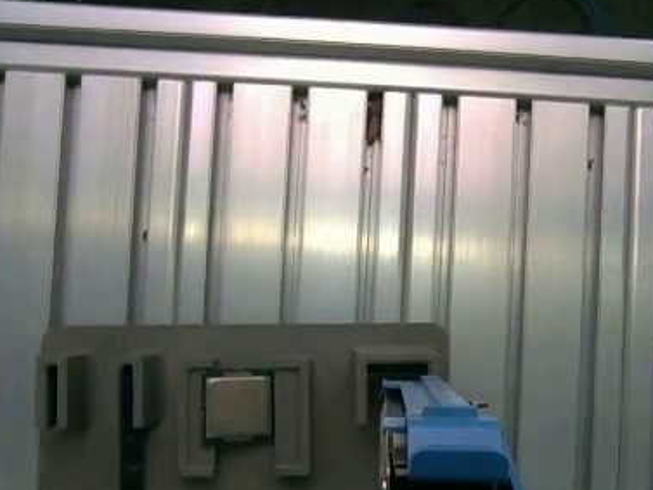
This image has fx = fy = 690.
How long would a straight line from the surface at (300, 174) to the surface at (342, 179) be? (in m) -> Approximately 0.023 m.
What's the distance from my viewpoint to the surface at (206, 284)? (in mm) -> Approximately 371 mm.
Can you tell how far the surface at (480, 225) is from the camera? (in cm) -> Approximately 36.4 cm.
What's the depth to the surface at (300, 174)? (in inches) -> Approximately 14.9 in.
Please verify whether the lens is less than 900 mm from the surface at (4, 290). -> Yes.
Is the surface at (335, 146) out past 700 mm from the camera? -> No.
